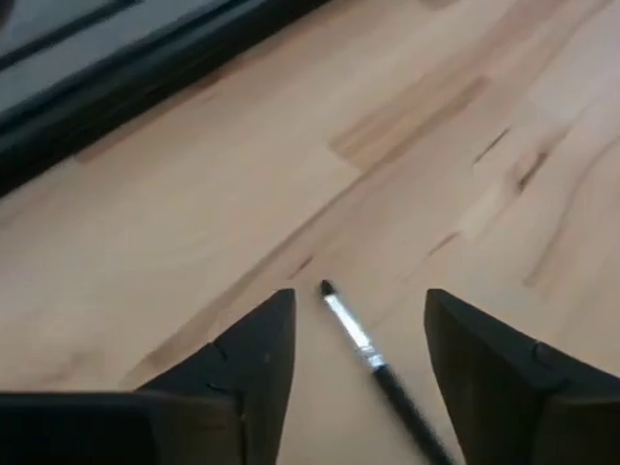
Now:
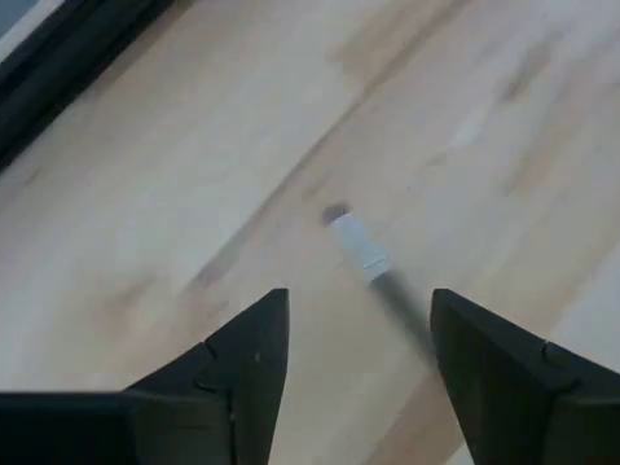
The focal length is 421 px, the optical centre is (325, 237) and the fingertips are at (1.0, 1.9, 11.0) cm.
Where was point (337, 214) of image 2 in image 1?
[327, 291]
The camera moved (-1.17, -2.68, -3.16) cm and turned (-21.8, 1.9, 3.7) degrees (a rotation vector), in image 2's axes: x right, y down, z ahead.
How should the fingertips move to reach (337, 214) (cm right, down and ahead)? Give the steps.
Same point in image 1: (327, 291)
Lens distortion: small
Without the rotation = (327, 291) rotated by (21.8, -1.9, -3.7) degrees = (311, 129)
Shift in y = 129 - 214 = -85 px
Pixels from centre = 129 - 237 = -108 px
Depth = (focal length * move down - pixels from centre * move ahead) / shift = (421 * (-2.68) - (-108) * (-3.16)) / (-85) = (-1128.28 - 341.28) / (-85) = -1469.56 / (-85) = 17.3 cm
Right of the camera = (x - centre x) * depth / focal length = (337 - 325) * 17.3 / 421 = 0.5 cm
Down from the camera = (y - centre y) * depth / focal length = (214 - 237) * 17.3 / 421 = -0.9 cm
From the fingertips = (right, down, depth) - fingertips = (0.5, -0.9, 17.3) - (1.0, 1.9, 11.0) = (-0.5, -2.8, 6.3) cm
Between the fingers? no
